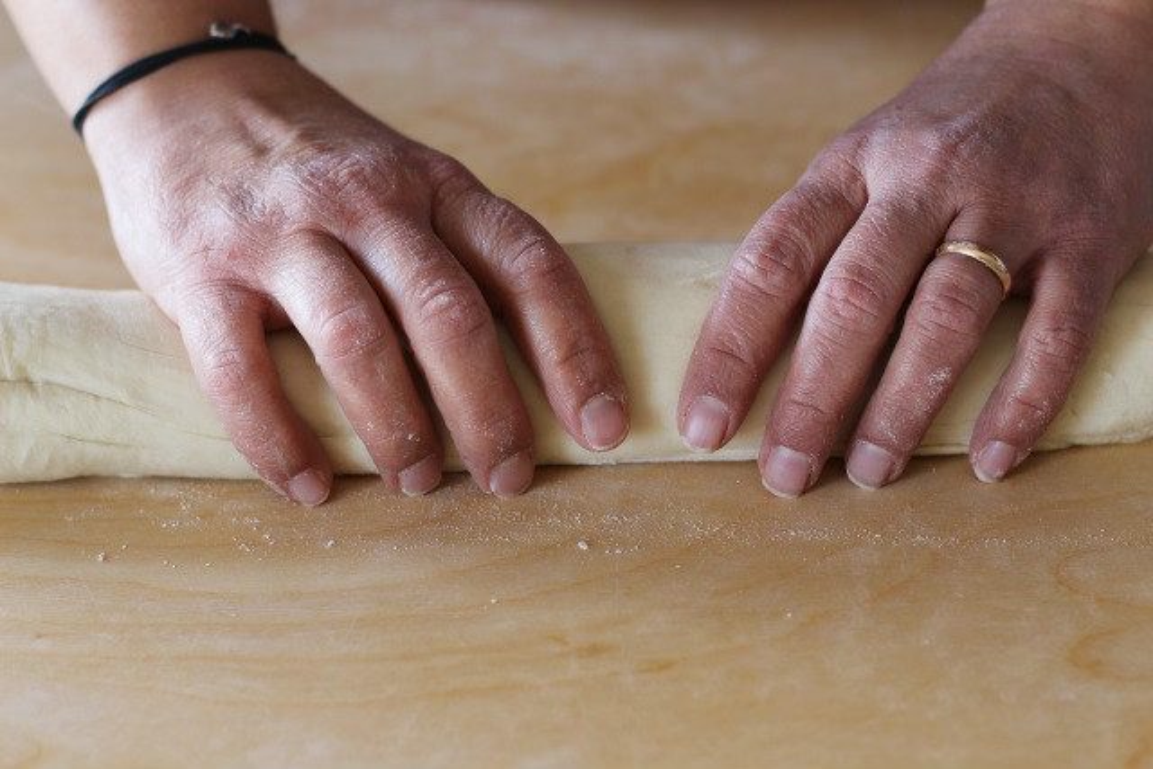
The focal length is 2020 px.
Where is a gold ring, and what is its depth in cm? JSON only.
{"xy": [980, 258], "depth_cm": 50.9}
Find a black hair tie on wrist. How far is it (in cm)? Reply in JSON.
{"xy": [175, 54], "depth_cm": 57.7}
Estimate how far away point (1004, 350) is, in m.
0.53
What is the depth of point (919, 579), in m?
0.49
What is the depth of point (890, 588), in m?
0.49
